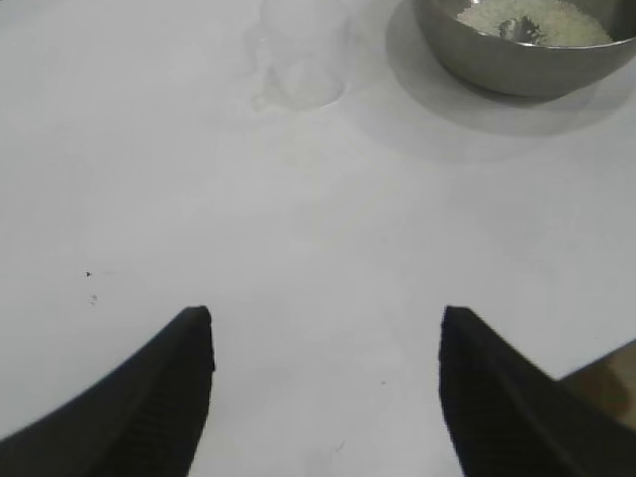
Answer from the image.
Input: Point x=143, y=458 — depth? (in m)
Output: 0.083
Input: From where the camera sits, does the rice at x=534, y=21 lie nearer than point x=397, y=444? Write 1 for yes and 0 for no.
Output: 0
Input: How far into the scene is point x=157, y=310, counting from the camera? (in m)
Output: 0.363
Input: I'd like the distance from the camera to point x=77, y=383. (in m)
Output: 0.340
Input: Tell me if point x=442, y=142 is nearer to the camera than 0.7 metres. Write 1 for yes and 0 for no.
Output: 1
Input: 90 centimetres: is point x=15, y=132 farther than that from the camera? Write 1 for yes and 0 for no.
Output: 0
